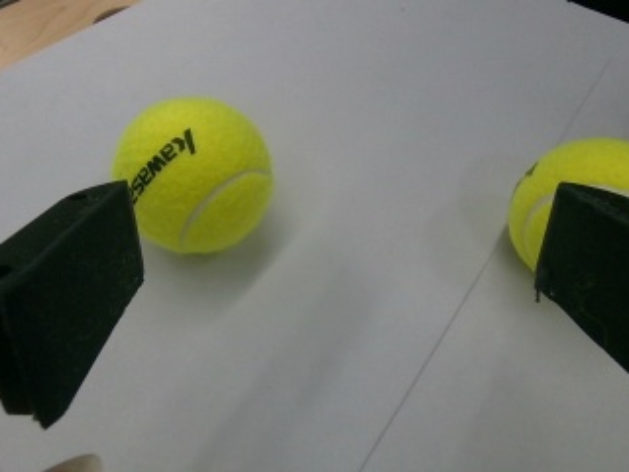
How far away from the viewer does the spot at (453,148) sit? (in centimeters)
25.1

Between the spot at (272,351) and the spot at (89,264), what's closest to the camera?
spot at (89,264)

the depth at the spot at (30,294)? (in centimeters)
6.2

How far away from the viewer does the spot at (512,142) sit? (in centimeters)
25.7

